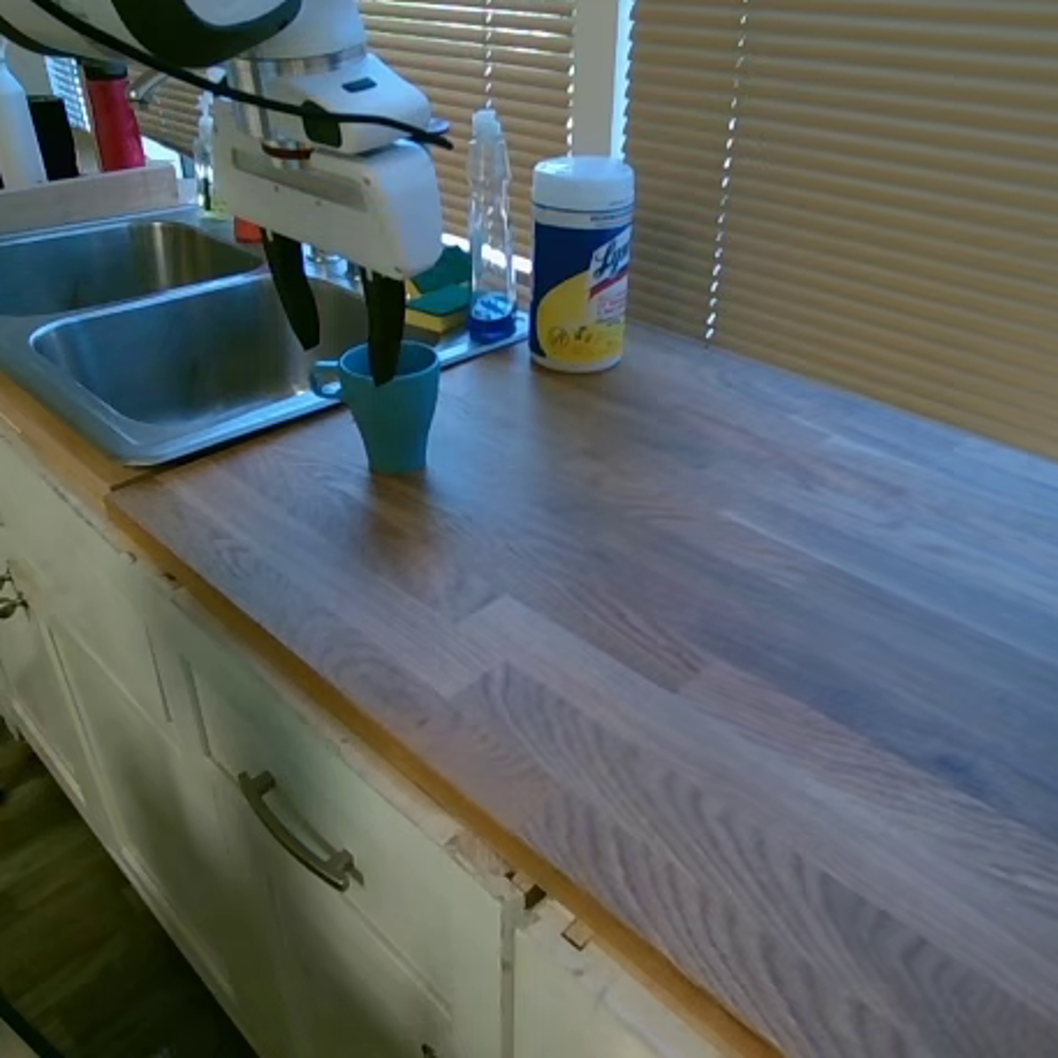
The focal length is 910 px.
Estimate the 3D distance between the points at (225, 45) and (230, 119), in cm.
15.8
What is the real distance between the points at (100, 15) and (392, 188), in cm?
16.6
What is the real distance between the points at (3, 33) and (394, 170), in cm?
22.4
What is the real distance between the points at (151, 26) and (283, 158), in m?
0.136
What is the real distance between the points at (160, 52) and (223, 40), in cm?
3.1
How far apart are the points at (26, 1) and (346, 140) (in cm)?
16.9
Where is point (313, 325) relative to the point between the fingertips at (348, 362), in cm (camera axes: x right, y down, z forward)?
-2.9, -3.0, 1.3
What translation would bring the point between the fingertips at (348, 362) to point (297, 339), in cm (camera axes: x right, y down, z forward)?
-4.1, -1.9, 1.2
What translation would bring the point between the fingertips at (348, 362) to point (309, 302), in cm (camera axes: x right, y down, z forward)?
-3.0, -4.5, 0.1
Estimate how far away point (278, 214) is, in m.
0.620
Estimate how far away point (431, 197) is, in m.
0.551
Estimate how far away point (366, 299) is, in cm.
61.1
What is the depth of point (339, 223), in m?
0.579
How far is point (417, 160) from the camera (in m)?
0.541
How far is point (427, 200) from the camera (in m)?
0.549
